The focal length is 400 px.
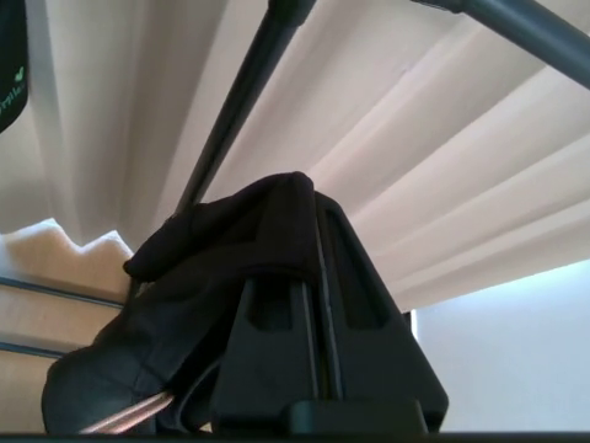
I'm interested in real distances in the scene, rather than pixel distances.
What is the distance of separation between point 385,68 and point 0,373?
41.75 inches

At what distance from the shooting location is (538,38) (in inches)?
8.04

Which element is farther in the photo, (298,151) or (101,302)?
(101,302)

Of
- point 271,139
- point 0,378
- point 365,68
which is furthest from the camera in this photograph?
point 0,378

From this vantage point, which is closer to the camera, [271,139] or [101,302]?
[271,139]

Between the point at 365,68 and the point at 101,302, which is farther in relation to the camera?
the point at 101,302

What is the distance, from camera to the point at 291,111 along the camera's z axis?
24.65 inches

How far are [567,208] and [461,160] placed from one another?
0.896 feet

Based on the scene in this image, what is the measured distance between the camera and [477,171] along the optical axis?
71.2 centimetres

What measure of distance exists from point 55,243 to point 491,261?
116.1cm

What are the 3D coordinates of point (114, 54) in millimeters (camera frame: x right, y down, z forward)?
(-263, -244, 568)

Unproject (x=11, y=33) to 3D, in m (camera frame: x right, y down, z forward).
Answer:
(-0.357, -0.237, 0.480)

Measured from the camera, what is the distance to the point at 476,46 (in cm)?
48.6

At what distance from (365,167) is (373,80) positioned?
0.692 ft

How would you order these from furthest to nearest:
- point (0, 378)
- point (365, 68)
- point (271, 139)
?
1. point (0, 378)
2. point (271, 139)
3. point (365, 68)

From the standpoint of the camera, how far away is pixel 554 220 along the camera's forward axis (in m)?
0.830

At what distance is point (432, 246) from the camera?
0.998 meters

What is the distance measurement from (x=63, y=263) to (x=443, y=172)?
986 millimetres

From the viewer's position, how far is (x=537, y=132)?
0.611 m

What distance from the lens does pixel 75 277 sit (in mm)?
1065

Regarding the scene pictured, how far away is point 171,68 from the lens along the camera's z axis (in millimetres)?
573

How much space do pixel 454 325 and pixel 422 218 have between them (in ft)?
1.354

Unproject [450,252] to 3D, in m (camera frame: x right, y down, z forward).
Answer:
(0.385, 0.077, 1.013)
